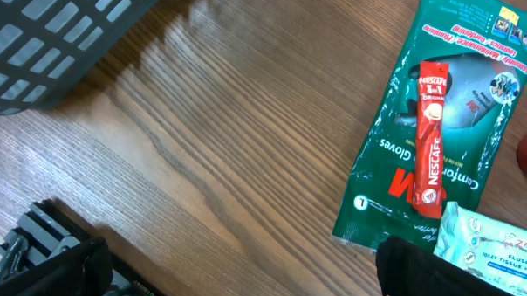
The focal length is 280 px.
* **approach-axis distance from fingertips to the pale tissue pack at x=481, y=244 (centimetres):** 13.0
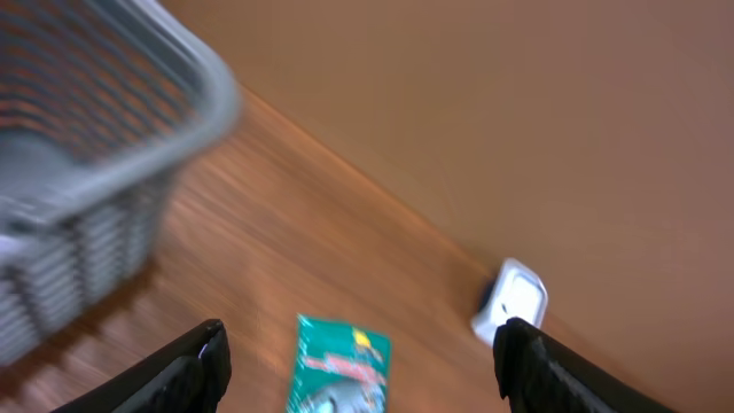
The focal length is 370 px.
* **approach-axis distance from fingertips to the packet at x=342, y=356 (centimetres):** 28.1
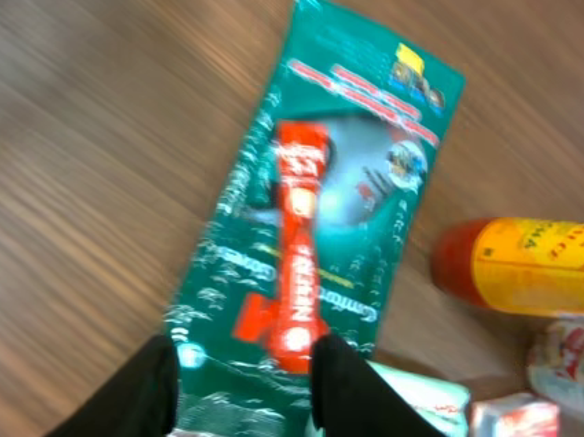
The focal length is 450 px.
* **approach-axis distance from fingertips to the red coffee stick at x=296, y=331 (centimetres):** 13.7
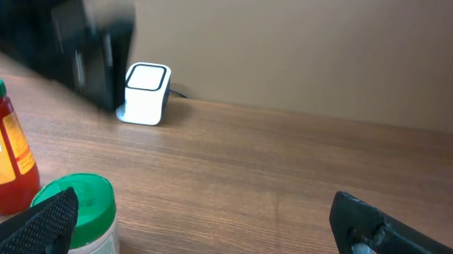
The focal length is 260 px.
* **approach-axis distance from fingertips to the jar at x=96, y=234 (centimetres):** 7.1
